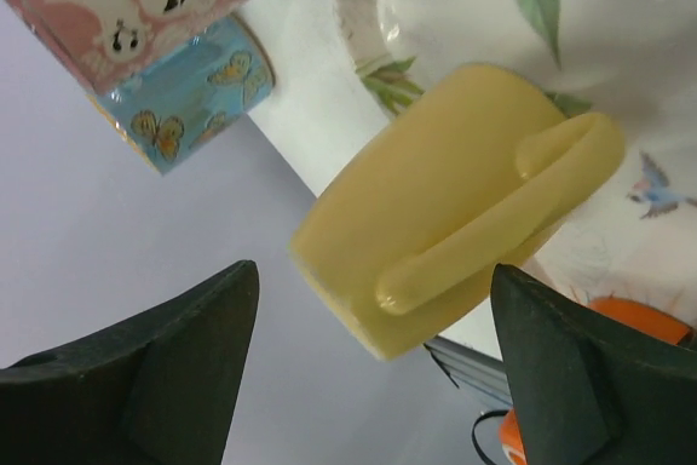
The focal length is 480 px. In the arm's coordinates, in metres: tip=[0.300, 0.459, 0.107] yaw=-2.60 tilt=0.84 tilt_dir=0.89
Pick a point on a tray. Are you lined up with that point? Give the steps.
Tray: pixel (638, 22)
Spot straight below the gripper: (425, 224)
Offset right in the picture ~ 0.011 m
Offset up in the picture ~ 0.049 m
Picture right, in the arm's axes = (cos(yaw), sin(yaw)) = (cos(-2.60), sin(-2.60)) = (-0.857, -0.516)
Picture up, in the arm's axes = (-sin(yaw), cos(yaw)) = (0.516, -0.857)
Move = offset right * picture right + offset up * picture up = 0.011 * (-0.857, -0.516) + 0.049 * (0.516, -0.857) = (0.016, -0.048) m
New position = tip + move = (0.300, 0.459) + (0.016, -0.048) = (0.316, 0.411) m
Length of the move = sqrt(0.016**2 + (-0.048)**2) = 0.051 m
Lined up (within 0.02 m)? 0.051 >= 0.02, so no
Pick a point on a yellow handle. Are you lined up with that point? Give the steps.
Yellow handle: pixel (563, 162)
Spot straight below the gripper: (425, 224)
Offset right in the picture ~ 0.020 m
Offset up in the picture ~ 0.020 m
Picture right, in the arm's axes = (cos(yaw), sin(yaw)) = (cos(-2.60), sin(-2.60)) = (-0.857, -0.516)
Picture up, in the arm's axes = (-sin(yaw), cos(yaw)) = (0.516, -0.857)
Move = offset right * picture right + offset up * picture up = 0.020 * (-0.857, -0.516) + 0.020 * (0.516, -0.857) = (-0.007, -0.027) m
New position = tip + move = (0.300, 0.459) + (-0.007, -0.027) = (0.293, 0.432) m
Length of the move = sqrt((-0.007)**2 + (-0.027)**2) = 0.028 m
Lined up (within 0.02 m)? 0.028 >= 0.02, so no
